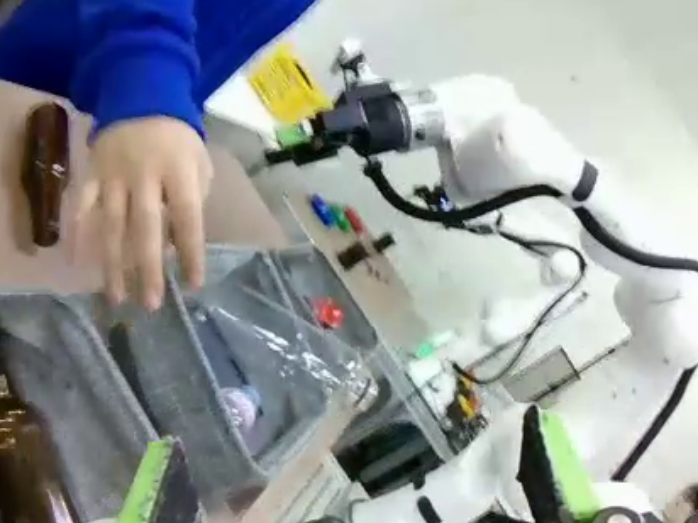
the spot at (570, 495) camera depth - 11cm
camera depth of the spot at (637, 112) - 288cm
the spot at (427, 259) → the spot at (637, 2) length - 172cm
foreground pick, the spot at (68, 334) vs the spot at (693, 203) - The spot at (68, 334)
